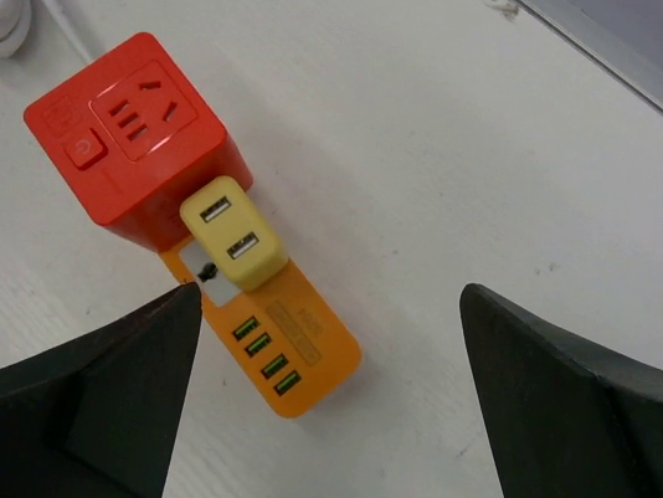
Could you estimate how far the small yellow plug at pixel (232,236) is from the camera? 7.4 inches
What's the distance from my viewpoint to pixel (45,306)? 10.1 inches
Tell me if the orange power strip at pixel (294,366) is beyond 12 inches from the camera. (yes/no) no
Distance of the red cube adapter at pixel (133,137) from the lens? 7.1 inches
